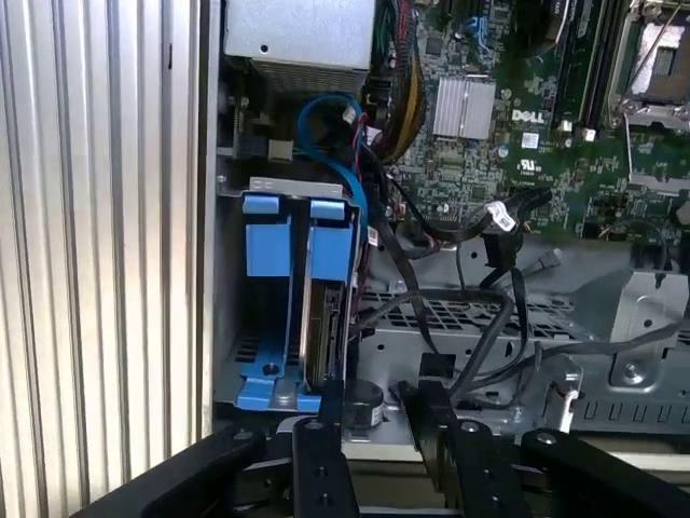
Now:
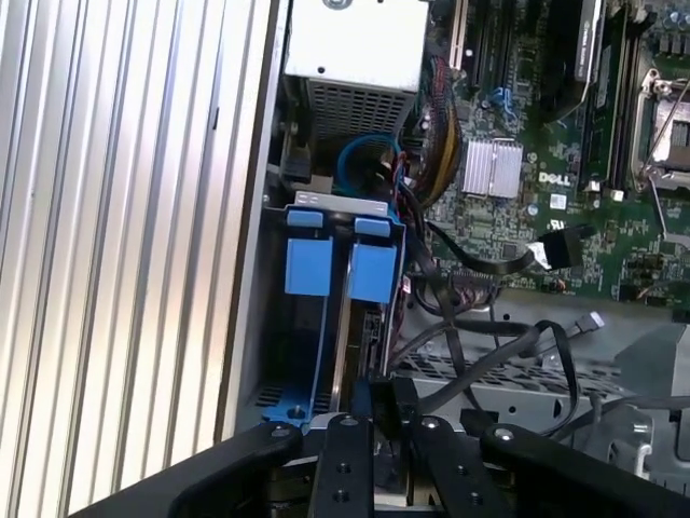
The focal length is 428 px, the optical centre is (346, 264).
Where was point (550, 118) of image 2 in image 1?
[524, 54]
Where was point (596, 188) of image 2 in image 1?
[568, 128]
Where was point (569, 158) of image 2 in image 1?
[545, 93]
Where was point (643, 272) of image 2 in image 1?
[607, 210]
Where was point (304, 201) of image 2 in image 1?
[259, 186]
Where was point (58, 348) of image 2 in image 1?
[48, 300]
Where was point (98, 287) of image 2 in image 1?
[76, 242]
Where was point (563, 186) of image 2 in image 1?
[536, 123]
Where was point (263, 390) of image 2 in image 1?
[243, 341]
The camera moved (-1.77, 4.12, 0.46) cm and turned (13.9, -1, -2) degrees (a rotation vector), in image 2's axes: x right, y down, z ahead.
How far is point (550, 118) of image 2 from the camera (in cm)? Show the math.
Match in image 1: (524, 54)
Lens distortion: small
Corrected for the turn = (524, 54) rotated by (-13.9, 1, 2) degrees = (523, 176)
Parallax in y = 176 - 118 = 58 px
Pixels from centre = 176 - 264 = -88 px
Depth = (focal length × move down - pixels from centre × move ahead) / parallax = (428 × 4.12 - (-88) × 0.46) / 58 = (1763.36 - (-40.48)) / 58 = 1803.84 / 58 = 31.1 cm
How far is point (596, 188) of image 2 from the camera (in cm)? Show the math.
Match in image 1: (568, 128)
Lens distortion: small
Corrected for the turn = (568, 128) rotated by (-13.9, 1, 2) degrees = (570, 243)
Parallax in y = 243 - 188 = 55 px
Pixels from centre = 243 - 264 = -21 px
Depth = (focal length × move down - pixels from centre × move ahead) / parallax = (428 × 4.12 - (-21) × 0.46) / 55 = (1763.36 - (-9.66)) / 55 = 1773.02 / 55 = 32.2 cm
